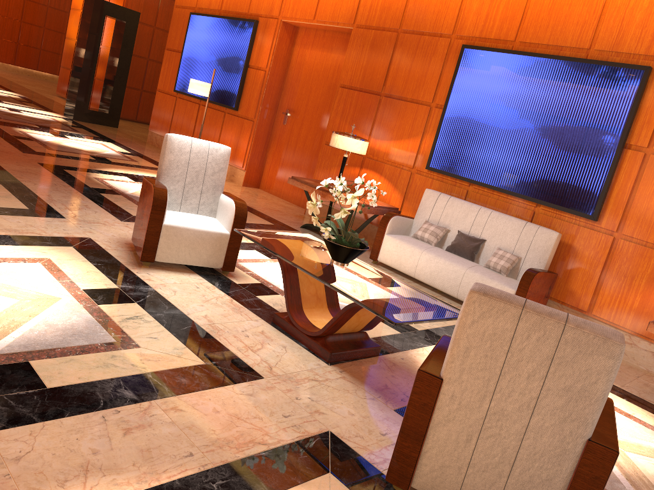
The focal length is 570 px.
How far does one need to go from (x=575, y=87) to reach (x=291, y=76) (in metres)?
4.65

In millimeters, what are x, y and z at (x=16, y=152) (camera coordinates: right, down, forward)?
(-3857, -873, 7025)

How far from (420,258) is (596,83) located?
92.8 inches

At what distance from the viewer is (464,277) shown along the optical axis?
543 centimetres

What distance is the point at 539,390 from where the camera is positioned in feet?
6.60

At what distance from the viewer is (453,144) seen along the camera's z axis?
6.38 meters

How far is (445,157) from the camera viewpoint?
6.44m

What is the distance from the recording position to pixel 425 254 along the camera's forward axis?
18.9ft

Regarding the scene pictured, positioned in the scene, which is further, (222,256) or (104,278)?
(222,256)

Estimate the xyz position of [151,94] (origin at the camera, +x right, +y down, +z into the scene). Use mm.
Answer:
(-4582, -3328, 14738)

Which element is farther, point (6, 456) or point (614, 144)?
point (614, 144)

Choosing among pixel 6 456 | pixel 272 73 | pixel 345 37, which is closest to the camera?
pixel 6 456

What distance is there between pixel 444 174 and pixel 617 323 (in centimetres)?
235

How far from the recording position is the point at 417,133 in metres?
6.79

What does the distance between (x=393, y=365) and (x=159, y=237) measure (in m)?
1.93

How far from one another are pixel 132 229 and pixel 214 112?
498 centimetres

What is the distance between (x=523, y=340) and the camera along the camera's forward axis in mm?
2000

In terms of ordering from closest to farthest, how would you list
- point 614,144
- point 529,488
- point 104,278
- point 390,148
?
1. point 529,488
2. point 104,278
3. point 614,144
4. point 390,148

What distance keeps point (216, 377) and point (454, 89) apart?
466 cm

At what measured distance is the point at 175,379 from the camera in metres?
2.75

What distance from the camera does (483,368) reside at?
2.08m

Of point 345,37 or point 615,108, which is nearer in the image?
point 615,108

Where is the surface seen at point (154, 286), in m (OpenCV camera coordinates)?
(-1.18, 0.44, 3.87)
